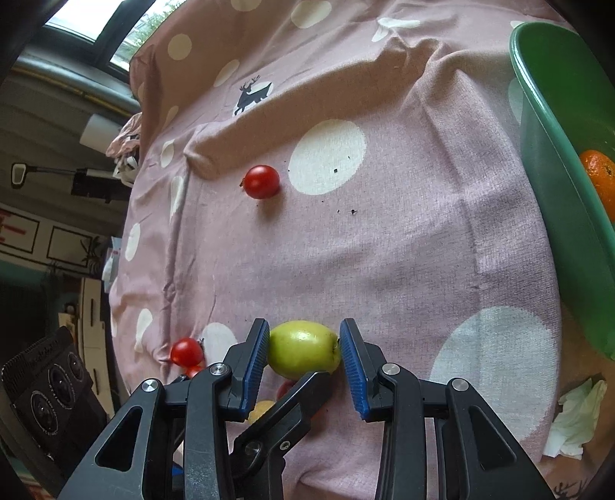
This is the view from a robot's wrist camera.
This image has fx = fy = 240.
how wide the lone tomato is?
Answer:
2.9 cm
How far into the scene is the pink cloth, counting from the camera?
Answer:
12.8 cm
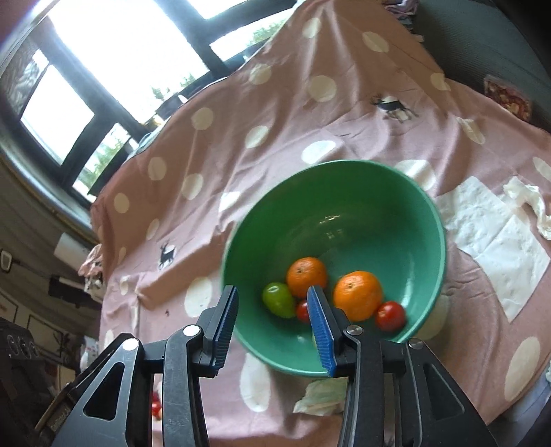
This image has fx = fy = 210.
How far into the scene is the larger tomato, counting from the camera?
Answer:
14.7 cm
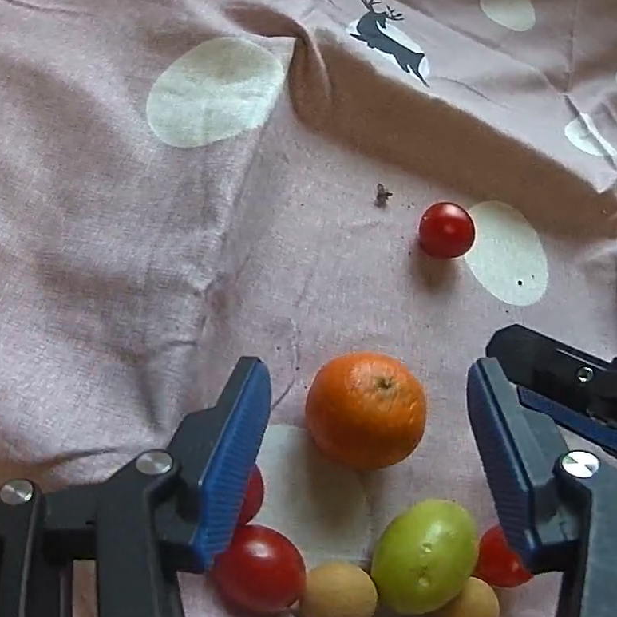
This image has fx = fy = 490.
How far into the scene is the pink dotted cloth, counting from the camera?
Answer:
17.0 cm
